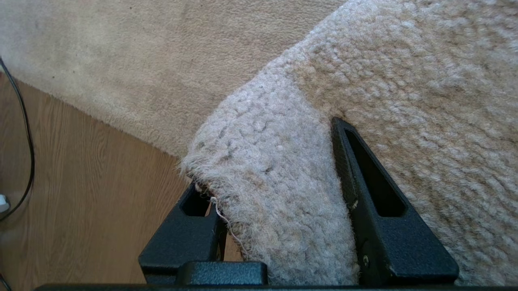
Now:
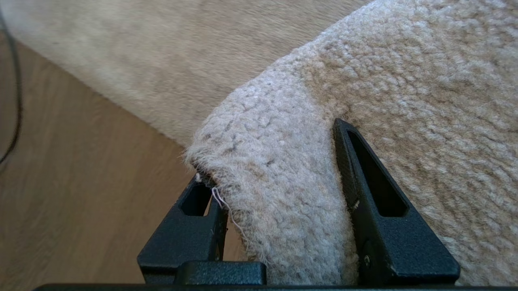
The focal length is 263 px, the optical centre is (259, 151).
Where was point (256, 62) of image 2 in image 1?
[247, 64]
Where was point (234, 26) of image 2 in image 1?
[219, 30]
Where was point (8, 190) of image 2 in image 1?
[34, 225]
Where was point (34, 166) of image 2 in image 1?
[52, 199]
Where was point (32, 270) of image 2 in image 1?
out of view
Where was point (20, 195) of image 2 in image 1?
[45, 229]
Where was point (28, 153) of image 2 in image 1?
[45, 188]
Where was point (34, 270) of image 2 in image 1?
out of view
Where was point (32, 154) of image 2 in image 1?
[48, 188]
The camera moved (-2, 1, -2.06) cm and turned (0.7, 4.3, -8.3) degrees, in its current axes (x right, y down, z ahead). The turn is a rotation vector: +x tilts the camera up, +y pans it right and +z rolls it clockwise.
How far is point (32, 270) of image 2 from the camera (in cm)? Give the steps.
In image 1: out of view, so can't triangulate
Depth by eye: about 46.8 cm
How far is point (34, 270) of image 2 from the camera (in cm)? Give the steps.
In image 1: out of view, so can't triangulate
Depth by eye: about 46.7 cm
